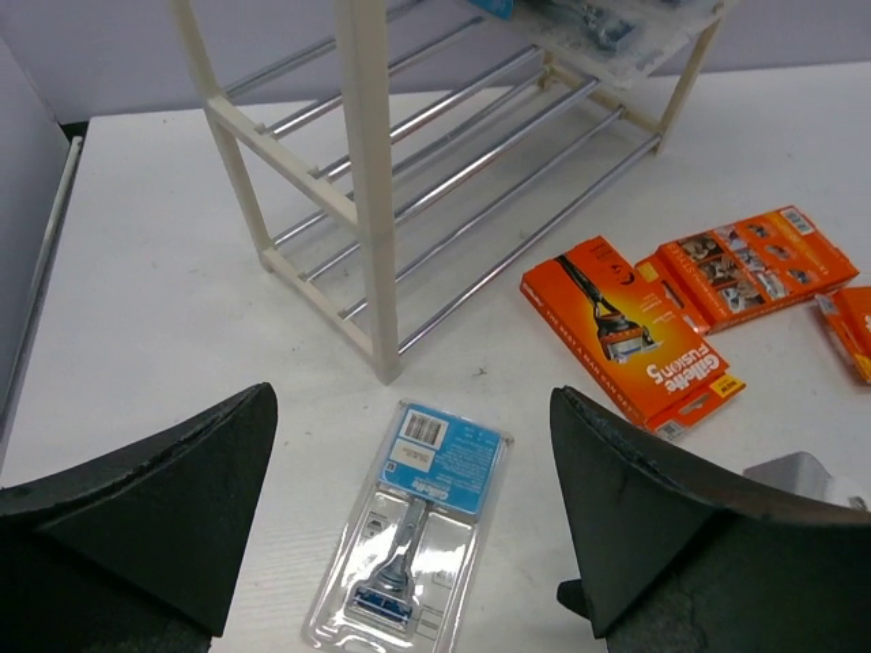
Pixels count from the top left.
1. For someone standing behind the camera and looking the same way, is the orange pack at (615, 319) to their right or left?
right
2. The orange pack lands on which side, left or right, if the image is flipped side-to-side?
left
